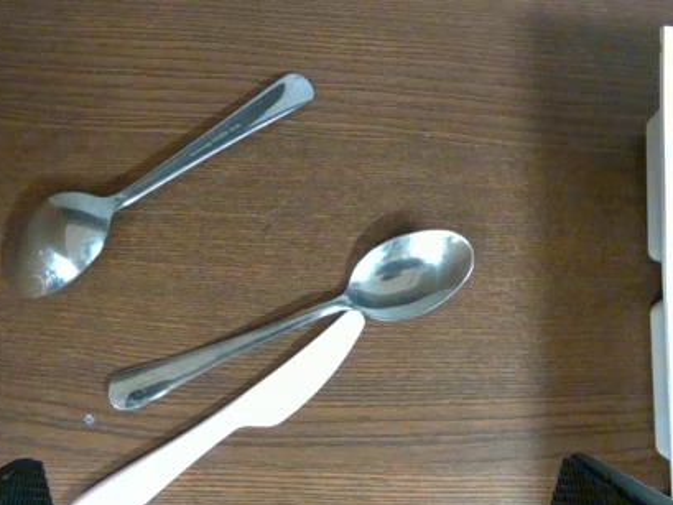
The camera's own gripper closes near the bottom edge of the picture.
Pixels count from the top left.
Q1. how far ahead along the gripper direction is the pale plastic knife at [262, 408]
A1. Around 147 mm.

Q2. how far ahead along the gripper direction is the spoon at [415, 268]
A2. Around 186 mm.

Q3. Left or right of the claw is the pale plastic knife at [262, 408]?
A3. Left.

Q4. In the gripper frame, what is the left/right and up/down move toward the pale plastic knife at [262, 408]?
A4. Left: 22 mm / down: 97 mm.

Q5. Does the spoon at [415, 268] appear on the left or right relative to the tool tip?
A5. Right.

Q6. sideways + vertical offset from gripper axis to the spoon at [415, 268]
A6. Right: 57 mm / down: 37 mm.

